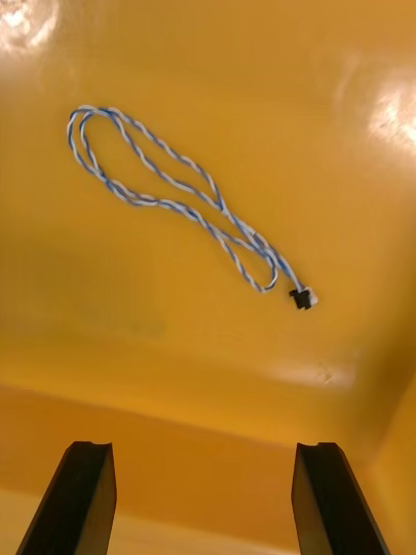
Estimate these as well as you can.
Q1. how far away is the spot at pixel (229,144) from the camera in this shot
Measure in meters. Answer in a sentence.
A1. The spot at pixel (229,144) sits about 0.195 meters away.

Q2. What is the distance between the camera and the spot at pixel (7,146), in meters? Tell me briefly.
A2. Depth: 0.199 meters.

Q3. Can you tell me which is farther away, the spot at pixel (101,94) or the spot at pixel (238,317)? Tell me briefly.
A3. Looks like the spot at pixel (238,317).

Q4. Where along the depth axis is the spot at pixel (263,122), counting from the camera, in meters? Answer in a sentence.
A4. The camera is 0.191 meters from the spot at pixel (263,122).

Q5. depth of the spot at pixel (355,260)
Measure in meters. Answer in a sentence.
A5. That's 0.216 meters.

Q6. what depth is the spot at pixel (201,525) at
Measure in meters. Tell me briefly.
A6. Roughly 0.209 meters from the viewpoint.

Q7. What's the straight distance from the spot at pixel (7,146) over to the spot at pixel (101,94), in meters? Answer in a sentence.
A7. I get 0.055 meters.

